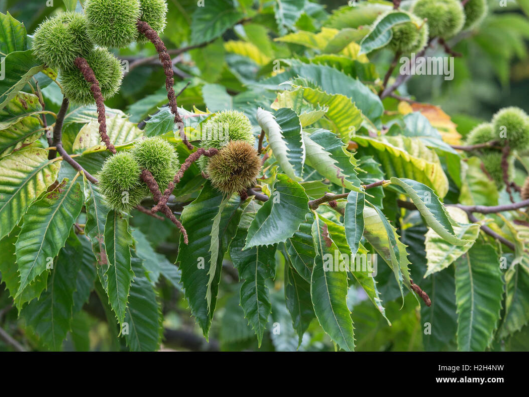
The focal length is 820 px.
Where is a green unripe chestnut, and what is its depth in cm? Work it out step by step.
Location: (102, 74)
Edge pixels: (63, 94), (120, 63)
Size in the image = √((120 - 63)² + (94 - 63)²) = 65 px
Real size ≈ 5.3 cm
Distance from the camera = focal length · real size / size in the image = 820 · 5.3 / 65 = 66.9 cm
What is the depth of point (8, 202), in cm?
68.9
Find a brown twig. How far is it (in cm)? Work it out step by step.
Location: (168, 74)
Edge pixels: (146, 22), (190, 149)
Size in the image = √((190 - 146)² + (149 - 22)²) = 134 px
Real size ≈ 10.4 cm
Distance from the camera = focal length · real size / size in the image = 820 · 10.4 / 134 = 63.6 cm
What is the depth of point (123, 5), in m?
0.64
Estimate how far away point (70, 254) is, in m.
0.82
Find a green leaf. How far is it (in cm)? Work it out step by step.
Location: (201, 250)
Edge pixels: (203, 333), (212, 187)
Size in the image = √((212 - 203)² + (333 - 187)²) = 146 px
Real size ≈ 12.2 cm
Distance from the camera = focal length · real size / size in the image = 820 · 12.2 / 146 = 68.5 cm
